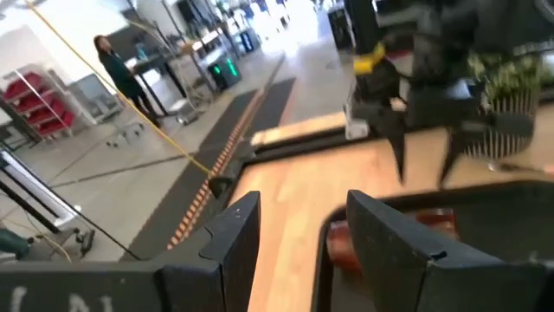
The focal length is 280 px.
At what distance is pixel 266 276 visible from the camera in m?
0.451

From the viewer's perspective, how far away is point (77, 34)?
4771mm

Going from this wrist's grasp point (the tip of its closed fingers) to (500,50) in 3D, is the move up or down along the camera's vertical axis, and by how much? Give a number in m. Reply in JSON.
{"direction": "up", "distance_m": 0.112}

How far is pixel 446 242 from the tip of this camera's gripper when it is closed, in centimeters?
5.3

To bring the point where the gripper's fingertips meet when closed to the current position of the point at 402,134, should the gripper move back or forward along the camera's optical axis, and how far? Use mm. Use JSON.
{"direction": "forward", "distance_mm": 224}

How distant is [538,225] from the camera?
0.351 metres

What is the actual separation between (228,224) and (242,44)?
18.539 ft

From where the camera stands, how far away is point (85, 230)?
253.0 centimetres

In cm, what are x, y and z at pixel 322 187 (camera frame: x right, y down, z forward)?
(8.8, 5.9, 57.4)

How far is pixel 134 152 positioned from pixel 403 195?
153.37 inches

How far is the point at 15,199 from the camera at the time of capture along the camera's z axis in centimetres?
226.0

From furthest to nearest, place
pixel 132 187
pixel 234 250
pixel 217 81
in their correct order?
pixel 217 81
pixel 132 187
pixel 234 250

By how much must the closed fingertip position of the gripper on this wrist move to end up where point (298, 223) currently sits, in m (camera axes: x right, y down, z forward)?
(0.025, 0.101, 0.411)

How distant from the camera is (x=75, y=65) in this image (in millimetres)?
5024

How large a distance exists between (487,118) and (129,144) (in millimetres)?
4503

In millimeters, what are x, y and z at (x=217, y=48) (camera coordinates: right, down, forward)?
(-1022, -1821, 4643)

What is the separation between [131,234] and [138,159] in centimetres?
150.1

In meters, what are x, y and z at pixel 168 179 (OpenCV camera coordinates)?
(-1.084, 0.208, 2.735)

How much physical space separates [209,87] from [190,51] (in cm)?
57.0

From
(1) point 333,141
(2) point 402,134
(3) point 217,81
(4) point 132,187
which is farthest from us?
(3) point 217,81

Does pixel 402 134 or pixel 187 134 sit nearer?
pixel 402 134

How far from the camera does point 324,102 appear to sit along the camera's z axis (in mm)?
2785

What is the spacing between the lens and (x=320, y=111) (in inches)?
104.46

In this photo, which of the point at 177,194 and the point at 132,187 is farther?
the point at 132,187

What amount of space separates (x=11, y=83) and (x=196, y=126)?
394.3 cm

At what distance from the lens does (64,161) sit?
462.3cm

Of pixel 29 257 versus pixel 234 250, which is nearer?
pixel 234 250
